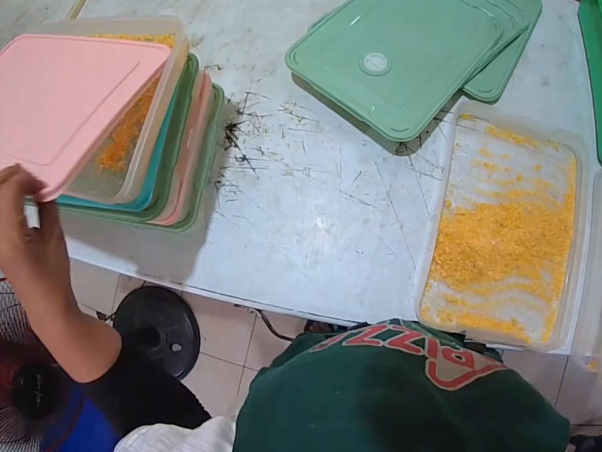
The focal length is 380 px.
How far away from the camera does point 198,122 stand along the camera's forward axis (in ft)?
1.518

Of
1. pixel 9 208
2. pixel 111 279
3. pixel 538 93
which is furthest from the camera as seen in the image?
pixel 111 279

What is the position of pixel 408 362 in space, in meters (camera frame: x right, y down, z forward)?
(0.074, 0.095, 0.248)

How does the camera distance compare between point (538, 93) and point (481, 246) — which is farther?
point (538, 93)

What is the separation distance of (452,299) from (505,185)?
0.176 metres

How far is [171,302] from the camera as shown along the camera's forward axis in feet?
4.525

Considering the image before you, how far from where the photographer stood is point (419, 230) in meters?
0.487

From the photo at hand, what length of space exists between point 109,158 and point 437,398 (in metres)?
0.378

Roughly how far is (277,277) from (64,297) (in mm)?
293

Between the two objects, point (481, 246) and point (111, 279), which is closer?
point (481, 246)

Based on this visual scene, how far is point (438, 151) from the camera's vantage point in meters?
0.501

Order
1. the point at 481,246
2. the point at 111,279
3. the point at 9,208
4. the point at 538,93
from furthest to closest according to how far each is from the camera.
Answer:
1. the point at 111,279
2. the point at 538,93
3. the point at 481,246
4. the point at 9,208

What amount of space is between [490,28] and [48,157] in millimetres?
619

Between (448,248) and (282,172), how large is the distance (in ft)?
0.802

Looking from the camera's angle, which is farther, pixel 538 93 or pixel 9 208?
pixel 538 93

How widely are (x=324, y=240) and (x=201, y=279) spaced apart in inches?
7.09

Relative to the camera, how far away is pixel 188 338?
52.40 inches

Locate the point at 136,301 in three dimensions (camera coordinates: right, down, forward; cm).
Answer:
(-65.3, 29.8, 139.7)

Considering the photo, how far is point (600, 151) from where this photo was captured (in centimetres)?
45.6

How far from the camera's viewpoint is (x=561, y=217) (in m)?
0.453

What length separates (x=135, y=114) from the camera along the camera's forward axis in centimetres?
37.2

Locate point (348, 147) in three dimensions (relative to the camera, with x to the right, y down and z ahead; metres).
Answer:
(0.065, -0.108, 0.520)

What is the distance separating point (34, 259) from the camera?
22.6 cm
